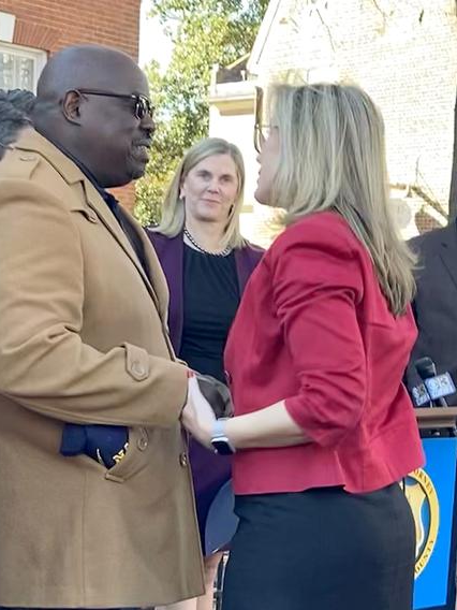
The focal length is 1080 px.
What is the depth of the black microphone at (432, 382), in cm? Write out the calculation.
Opposite edges: (421, 358), (446, 406)
Actual size parallel to the image plane ≈ 20.4 cm
Apparent size = √((446 − 421)² + (406 − 358)²) = 54 px
Distance = focal length × actual size ÷ apparent size = 1080 × 20.4 ÷ 54 = 408.0 cm
